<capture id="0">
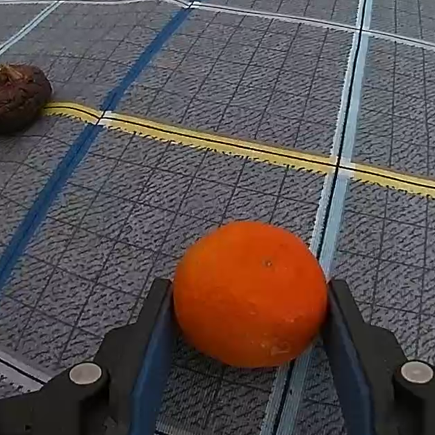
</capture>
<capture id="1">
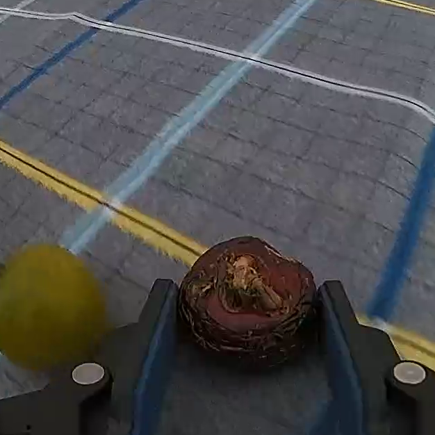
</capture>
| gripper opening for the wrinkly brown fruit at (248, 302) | 0.037 m |
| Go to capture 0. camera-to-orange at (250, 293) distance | 0.098 m |
